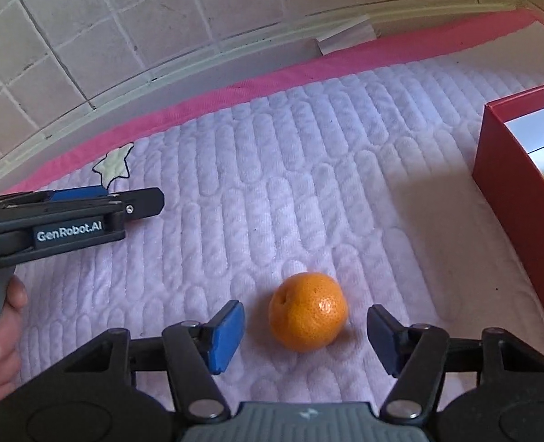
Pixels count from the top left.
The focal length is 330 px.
[request] farther from camera: the spot at (292, 137) or the spot at (417, 204)? Reply in plain English.
[reply] Of the spot at (292, 137) and the spot at (417, 204), the one farther from the camera is the spot at (292, 137).
[request] Along the camera's optical axis, how much farther is the spot at (272, 162) than the spot at (278, 364)? Reply in plain English.
[reply] The additional distance from the camera to the spot at (272, 162), beyond the spot at (278, 364), is 0.068 m.
[request] How far is the spot at (505, 195) from me, looking through this camera? Reply in plain English.
[reply] In this image, the depth of the spot at (505, 195) is roughly 0.155 m.
[request] Give the depth of the spot at (516, 216) relative to the camera. Reply in plain English.
[reply] The spot at (516, 216) lies at roughly 0.149 m from the camera.
[request] Distance of the spot at (361, 312) from camera < 0.3 m? Write 1 for yes and 0 for no.
[reply] 1
[request] Could you tell me how far apart the spot at (272, 162) and the spot at (361, 312) really are? Reply in plain English.
[reply] Between the spot at (272, 162) and the spot at (361, 312), the distance is 0.119 m.
